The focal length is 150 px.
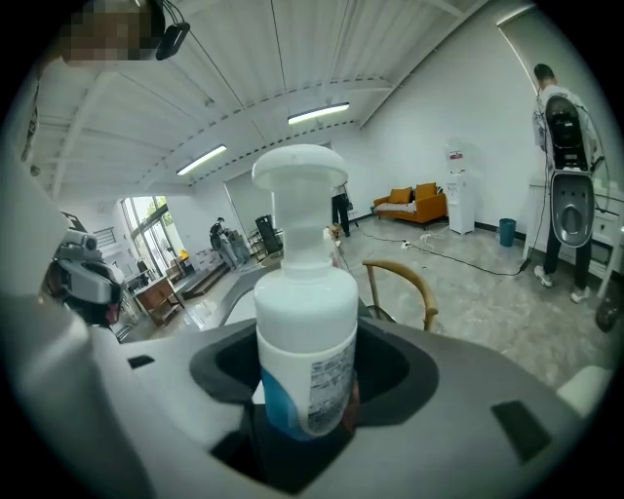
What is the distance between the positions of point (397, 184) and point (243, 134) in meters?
3.592

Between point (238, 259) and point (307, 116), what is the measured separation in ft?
11.939

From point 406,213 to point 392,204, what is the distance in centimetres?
68.8

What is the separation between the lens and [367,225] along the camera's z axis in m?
3.375

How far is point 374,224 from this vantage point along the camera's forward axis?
3253 mm

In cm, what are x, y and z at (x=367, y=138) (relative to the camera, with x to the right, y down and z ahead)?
(156.0, -303.0, 340.0)

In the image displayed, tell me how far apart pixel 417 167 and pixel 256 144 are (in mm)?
3656

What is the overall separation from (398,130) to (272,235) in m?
3.865

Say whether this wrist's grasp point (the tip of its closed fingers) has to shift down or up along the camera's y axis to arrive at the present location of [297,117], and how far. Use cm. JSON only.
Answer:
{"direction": "up", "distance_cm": 222.4}

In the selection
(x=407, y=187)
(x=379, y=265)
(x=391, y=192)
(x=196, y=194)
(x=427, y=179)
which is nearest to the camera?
(x=379, y=265)

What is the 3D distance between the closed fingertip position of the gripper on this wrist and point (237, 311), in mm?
447

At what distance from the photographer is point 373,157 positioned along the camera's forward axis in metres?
3.477

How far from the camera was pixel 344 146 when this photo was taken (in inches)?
140.00

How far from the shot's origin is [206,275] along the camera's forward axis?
127.57 inches

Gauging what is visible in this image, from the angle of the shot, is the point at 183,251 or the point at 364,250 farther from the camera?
the point at 183,251

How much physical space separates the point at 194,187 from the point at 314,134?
12.897 ft

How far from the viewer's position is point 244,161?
359.1cm

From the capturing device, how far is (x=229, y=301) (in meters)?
0.496

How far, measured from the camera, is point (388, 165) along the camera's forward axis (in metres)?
3.052

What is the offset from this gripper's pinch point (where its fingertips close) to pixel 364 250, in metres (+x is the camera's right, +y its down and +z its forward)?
(0.832, -0.001, 2.100)

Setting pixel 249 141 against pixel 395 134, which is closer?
pixel 395 134

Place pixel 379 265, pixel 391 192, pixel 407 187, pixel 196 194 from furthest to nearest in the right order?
pixel 196 194 > pixel 391 192 > pixel 407 187 > pixel 379 265

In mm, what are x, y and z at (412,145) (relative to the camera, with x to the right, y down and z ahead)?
(1916, -1920, 2107)

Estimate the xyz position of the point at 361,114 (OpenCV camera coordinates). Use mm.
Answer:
(1283, -3406, 2884)

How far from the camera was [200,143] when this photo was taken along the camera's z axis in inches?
78.41

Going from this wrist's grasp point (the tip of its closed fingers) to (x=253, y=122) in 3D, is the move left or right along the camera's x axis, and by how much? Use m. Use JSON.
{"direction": "left", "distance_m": 1.074}

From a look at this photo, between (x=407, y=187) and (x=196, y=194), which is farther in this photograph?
(x=196, y=194)
